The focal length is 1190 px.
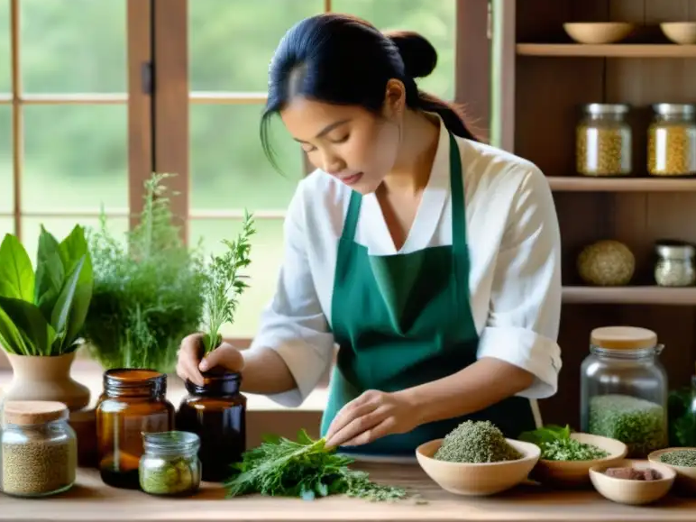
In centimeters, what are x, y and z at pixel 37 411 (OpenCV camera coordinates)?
(-55, 27, 213)

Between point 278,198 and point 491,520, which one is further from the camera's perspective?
point 278,198

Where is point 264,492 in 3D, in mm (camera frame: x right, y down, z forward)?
(-152, 423, 2189)

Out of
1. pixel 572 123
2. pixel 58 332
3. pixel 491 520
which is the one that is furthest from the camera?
pixel 572 123

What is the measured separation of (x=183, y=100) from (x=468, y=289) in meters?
1.38

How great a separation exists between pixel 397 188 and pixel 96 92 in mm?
1369

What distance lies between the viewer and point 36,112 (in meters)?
4.50

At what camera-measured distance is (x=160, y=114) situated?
3.48m

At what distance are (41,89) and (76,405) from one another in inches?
59.1

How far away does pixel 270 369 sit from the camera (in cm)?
250

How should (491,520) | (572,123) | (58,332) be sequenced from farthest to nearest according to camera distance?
(572,123)
(58,332)
(491,520)

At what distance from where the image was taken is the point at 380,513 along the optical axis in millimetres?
2070

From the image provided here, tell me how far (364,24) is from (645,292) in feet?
4.20

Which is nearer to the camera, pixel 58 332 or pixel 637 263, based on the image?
pixel 58 332

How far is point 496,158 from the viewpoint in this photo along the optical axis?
2.47m

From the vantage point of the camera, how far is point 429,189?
2459 mm

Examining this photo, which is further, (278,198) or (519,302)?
(278,198)

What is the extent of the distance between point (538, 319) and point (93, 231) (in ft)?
5.31

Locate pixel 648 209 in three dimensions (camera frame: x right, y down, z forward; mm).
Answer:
(847, -145, 3337)

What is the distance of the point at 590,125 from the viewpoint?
10.4 ft

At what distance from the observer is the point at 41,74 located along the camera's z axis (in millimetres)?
3577

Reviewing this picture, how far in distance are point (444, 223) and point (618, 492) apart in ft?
2.16

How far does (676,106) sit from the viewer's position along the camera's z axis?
10.3ft
